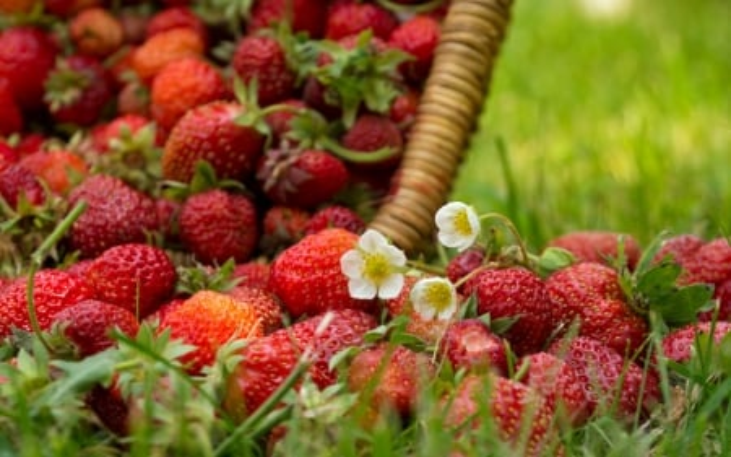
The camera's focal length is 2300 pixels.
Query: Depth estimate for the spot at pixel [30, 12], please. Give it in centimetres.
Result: roughly 70.0 centimetres
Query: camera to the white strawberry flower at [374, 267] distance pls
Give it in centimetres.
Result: roughly 55.6 centimetres
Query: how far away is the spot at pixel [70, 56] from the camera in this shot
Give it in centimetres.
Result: roughly 69.8 centimetres
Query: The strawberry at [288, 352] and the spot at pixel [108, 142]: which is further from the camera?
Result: the spot at pixel [108, 142]
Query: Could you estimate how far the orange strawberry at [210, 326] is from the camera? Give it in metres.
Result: roughly 0.538 metres
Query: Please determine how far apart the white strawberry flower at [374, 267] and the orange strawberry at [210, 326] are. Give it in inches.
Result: roughly 1.8 inches
